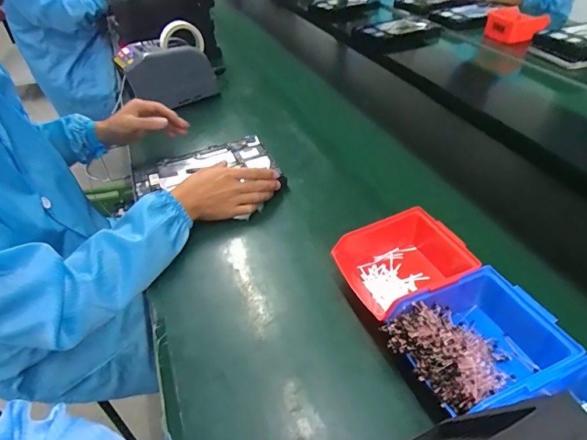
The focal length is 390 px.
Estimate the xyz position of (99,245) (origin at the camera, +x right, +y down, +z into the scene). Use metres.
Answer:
(-0.258, 0.034, 0.516)

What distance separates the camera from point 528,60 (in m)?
1.088

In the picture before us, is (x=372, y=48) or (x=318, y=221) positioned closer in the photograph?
(x=318, y=221)

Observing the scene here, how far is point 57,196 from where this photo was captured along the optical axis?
2.165ft

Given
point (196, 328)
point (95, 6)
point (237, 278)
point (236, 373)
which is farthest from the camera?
point (95, 6)

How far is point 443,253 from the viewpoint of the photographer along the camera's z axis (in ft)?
1.856

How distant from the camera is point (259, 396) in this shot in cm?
42.3

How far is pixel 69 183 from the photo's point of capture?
0.668 meters

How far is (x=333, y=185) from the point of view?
0.680 meters

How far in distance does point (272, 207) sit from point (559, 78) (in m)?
0.895

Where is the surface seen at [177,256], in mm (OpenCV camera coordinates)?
(-169, 53, 567)

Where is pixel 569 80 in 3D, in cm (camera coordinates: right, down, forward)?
(70.3, -35.6, 101.8)

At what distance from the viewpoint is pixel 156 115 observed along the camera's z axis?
2.366ft

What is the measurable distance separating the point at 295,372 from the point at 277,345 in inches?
1.42

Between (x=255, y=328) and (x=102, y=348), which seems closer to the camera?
(x=255, y=328)

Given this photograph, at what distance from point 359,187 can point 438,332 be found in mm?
310

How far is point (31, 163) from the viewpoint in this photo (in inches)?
24.46

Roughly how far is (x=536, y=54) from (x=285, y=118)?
731 millimetres

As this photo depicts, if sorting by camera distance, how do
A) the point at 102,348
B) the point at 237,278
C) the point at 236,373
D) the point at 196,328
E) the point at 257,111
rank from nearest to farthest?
the point at 236,373
the point at 196,328
the point at 237,278
the point at 102,348
the point at 257,111

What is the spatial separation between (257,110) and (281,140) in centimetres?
13.8

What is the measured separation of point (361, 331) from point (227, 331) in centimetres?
16.1

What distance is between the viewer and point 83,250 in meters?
0.515

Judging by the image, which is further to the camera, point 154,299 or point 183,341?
point 154,299
